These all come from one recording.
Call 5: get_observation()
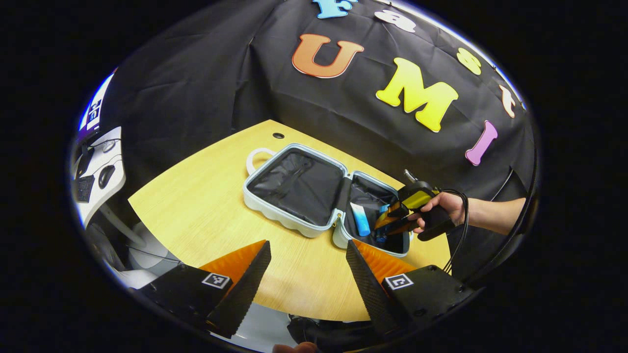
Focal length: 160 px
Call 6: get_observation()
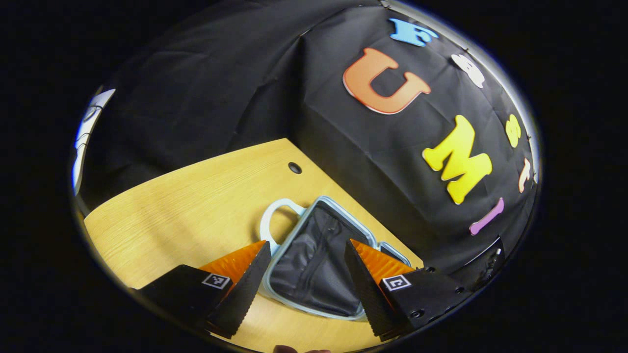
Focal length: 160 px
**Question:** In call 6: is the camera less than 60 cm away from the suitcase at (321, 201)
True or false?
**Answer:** True

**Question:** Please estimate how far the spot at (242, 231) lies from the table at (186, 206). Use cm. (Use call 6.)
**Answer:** Roughly 10.3 cm in a straight line.

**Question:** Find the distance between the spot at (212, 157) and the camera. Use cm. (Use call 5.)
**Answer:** 38.6 cm, roughly.

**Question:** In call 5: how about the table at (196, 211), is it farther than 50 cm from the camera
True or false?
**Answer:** False

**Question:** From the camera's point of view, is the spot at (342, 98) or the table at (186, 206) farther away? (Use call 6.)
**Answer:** The spot at (342, 98) lies farther out.

